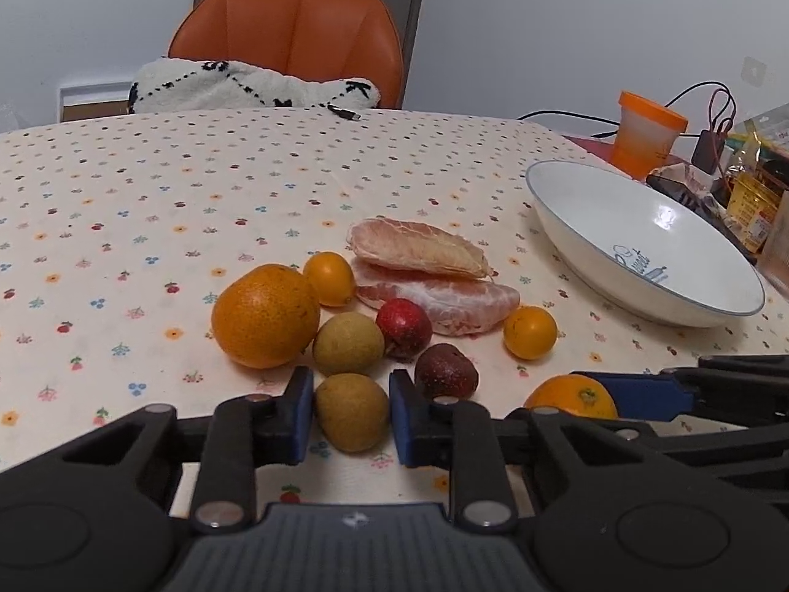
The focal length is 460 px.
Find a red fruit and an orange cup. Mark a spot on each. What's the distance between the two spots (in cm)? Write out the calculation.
Red fruit: pixel (404, 323), depth ≈ 18.6 cm
Orange cup: pixel (650, 126), depth ≈ 47.0 cm
Gap in the image plane ≈ 40.9 cm
Depth gap = 47.0 - 18.6 = 28.4 cm
Distance = sqrt(gap in the image plane^2 + depth gap^2) = sqrt(40.9^2 + 28.4^2) = 49.8 cm
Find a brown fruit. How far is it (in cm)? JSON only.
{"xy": [442, 370], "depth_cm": 16.5}
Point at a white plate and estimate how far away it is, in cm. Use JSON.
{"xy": [653, 257], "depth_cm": 31.2}
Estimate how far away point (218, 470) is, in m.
0.072
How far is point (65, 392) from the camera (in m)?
0.148
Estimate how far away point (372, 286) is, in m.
0.215
